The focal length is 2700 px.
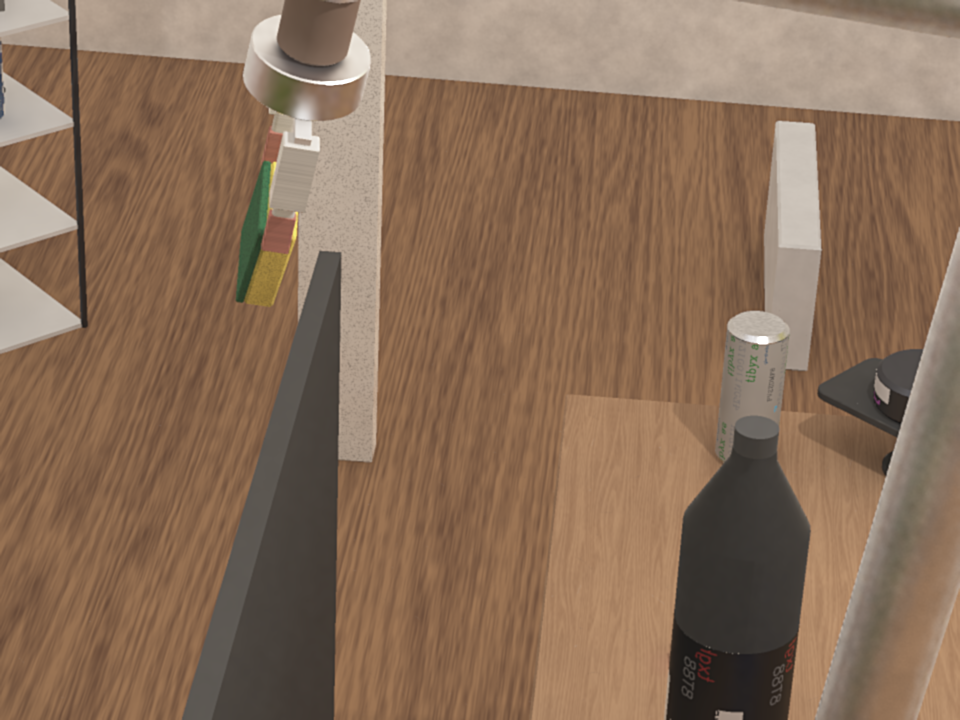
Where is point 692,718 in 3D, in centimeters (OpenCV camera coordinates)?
(14.9, 25.2, 189.9)

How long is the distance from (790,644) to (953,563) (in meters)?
0.305

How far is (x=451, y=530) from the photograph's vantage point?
350.4 cm

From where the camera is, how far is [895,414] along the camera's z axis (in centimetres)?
230.2

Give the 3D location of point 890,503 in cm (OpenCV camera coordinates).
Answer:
(24.0, 8.4, 158.0)

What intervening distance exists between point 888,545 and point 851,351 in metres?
2.382

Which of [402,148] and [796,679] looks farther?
[402,148]

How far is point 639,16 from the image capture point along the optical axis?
15.166 feet

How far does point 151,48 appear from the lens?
4751 mm

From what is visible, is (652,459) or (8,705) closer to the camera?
(652,459)

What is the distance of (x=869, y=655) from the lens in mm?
1631

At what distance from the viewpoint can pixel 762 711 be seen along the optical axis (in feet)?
6.196

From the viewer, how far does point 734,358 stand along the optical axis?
7.548 ft

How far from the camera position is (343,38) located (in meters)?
1.834

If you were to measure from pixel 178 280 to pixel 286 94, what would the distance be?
7.359 ft

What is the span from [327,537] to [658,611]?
0.425m

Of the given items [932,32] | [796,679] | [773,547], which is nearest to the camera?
[932,32]
